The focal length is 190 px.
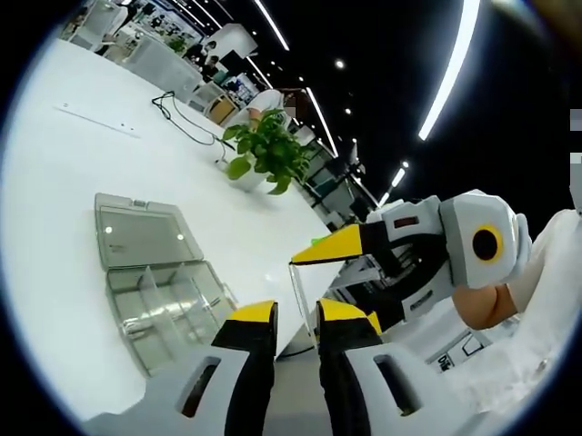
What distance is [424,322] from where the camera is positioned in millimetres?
1699

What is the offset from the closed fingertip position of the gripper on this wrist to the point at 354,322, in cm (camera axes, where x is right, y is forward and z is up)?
(2.5, -3.5, 0.7)

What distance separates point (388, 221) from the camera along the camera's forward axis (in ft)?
0.413

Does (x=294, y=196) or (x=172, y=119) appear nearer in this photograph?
(x=172, y=119)

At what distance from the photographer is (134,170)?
0.887ft

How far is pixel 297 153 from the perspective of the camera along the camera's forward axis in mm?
648

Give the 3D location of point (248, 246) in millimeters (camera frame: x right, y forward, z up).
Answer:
(-118, 474, -76)

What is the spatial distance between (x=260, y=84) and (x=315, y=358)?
20.034 ft

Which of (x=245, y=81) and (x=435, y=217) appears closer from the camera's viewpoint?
(x=435, y=217)

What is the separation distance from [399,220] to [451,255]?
0.198ft

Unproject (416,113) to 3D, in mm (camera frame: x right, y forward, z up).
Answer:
(2048, 2425, 1763)

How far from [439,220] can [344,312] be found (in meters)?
0.112

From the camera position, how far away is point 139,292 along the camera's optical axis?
0.163m

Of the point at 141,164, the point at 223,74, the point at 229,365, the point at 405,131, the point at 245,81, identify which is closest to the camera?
the point at 229,365

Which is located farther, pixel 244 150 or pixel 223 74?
pixel 223 74

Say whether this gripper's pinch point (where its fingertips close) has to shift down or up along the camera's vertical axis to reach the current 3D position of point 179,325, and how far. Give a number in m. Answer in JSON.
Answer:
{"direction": "down", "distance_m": 0.080}

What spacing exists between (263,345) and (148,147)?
505mm

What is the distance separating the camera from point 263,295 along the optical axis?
378 millimetres

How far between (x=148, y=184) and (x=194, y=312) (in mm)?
256

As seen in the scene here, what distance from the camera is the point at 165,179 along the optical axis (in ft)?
1.146

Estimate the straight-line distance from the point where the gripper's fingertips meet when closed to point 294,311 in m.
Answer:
0.352

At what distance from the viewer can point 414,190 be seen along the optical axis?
162.88 inches

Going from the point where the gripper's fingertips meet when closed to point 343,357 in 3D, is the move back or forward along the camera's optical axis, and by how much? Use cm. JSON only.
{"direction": "back", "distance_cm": 5.9}

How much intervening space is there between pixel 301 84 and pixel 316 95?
586mm

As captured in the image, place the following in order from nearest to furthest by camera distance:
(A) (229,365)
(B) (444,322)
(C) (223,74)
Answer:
(A) (229,365) → (B) (444,322) → (C) (223,74)

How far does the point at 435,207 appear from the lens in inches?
5.05

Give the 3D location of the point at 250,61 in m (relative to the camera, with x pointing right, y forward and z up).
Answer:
(-1.289, 4.052, 4.478)
